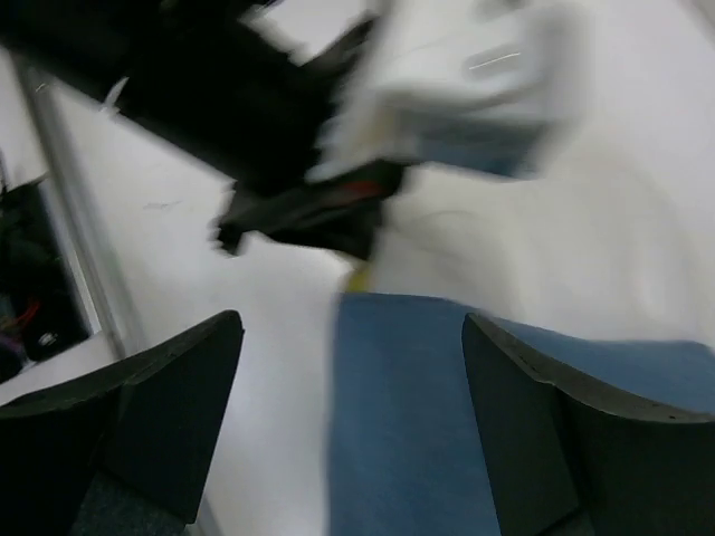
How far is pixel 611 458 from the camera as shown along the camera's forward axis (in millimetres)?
59

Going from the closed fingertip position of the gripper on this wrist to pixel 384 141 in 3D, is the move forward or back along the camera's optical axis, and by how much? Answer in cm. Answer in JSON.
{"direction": "back", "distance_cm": 2.6}

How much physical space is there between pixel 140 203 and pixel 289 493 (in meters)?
0.351

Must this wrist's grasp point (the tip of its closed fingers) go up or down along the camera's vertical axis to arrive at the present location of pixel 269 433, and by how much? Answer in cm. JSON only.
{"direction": "down", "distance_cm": 14.9}

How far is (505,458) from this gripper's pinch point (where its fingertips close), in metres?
0.065

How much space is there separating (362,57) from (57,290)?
0.479 metres

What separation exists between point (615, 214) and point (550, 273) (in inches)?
3.62

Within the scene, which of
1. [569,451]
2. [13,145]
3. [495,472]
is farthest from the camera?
[13,145]

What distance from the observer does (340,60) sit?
162mm

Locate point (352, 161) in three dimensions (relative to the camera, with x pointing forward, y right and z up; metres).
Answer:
(0.135, -0.005, 0.032)

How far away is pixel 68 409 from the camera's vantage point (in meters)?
0.067

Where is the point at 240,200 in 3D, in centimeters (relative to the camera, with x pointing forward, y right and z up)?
(18.5, -5.3, 2.7)

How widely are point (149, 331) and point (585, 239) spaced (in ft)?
1.530

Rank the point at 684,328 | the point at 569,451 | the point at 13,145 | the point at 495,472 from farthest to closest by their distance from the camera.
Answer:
the point at 13,145 → the point at 684,328 → the point at 495,472 → the point at 569,451

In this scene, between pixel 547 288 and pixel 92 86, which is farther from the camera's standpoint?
pixel 547 288

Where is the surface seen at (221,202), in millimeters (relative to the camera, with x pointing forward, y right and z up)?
(485, -161, 69)

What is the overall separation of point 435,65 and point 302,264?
373mm

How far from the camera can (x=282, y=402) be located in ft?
1.439

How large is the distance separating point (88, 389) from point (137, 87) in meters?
0.098

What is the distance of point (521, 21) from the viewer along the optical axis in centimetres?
10.0

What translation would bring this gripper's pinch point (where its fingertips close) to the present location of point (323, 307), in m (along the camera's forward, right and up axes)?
(0.304, -0.040, -0.025)

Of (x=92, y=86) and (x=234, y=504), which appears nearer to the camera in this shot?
(x=92, y=86)

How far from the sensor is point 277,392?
17.36 inches

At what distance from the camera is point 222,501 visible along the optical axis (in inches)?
16.77

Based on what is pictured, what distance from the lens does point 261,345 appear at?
0.451 metres

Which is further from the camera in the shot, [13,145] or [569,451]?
[13,145]

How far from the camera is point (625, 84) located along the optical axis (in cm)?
47.3
